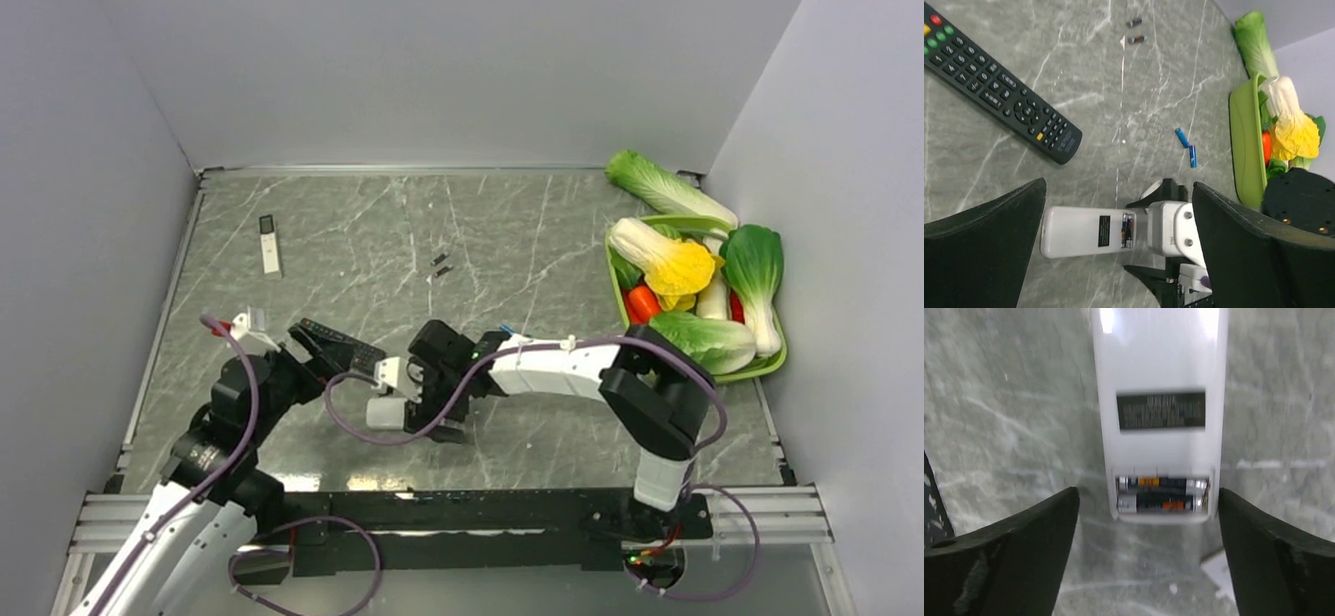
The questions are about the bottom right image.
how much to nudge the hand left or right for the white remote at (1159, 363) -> Right by 0.006 m
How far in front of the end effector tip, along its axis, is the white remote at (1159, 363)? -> Approximately 0.020 m
